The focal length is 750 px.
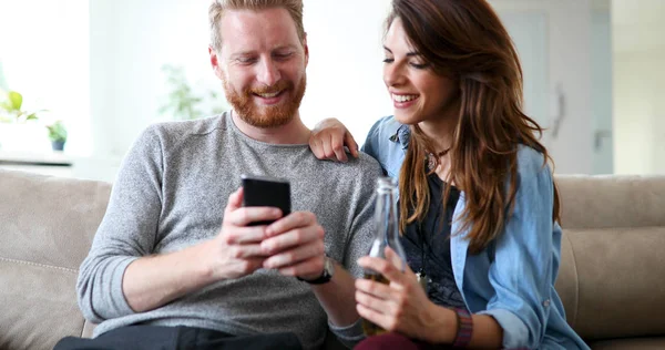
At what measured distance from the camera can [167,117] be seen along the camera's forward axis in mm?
6207

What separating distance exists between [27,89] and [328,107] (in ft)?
7.47

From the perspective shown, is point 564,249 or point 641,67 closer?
point 564,249

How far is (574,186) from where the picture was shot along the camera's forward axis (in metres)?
2.35

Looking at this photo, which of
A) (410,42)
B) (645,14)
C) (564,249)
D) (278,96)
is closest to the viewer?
(410,42)

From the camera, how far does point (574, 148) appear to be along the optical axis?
584cm

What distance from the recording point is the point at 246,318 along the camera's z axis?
1.63 metres

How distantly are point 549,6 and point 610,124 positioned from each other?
1.04 metres

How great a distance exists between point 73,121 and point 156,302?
15.4 ft

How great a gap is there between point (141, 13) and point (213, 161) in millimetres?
4837

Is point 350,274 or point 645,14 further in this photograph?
point 645,14

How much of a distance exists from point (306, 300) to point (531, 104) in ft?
15.0

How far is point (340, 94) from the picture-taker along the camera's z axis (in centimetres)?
602

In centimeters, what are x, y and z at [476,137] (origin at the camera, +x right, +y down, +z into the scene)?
(31, -8, 163)

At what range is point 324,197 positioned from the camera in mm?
1788

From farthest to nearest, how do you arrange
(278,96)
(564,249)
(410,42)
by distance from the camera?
(564,249)
(278,96)
(410,42)

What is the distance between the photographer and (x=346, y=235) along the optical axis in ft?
5.89

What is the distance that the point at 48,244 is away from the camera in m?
2.05

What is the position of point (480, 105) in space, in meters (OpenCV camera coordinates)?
(0.32, -0.15, 1.61)

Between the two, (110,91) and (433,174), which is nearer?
(433,174)

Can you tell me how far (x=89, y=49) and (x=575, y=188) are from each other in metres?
4.50

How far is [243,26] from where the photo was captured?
184 cm

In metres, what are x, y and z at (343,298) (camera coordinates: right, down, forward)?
(0.02, 0.26, 1.59)
